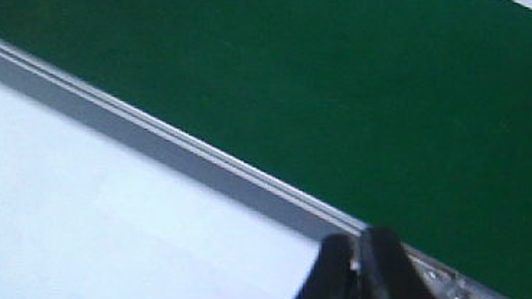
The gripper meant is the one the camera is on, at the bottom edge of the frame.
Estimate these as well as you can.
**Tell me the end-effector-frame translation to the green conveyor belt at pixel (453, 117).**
Right 0.043m / down 0.063m / forward 0.228m

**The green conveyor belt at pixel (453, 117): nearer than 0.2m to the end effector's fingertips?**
No

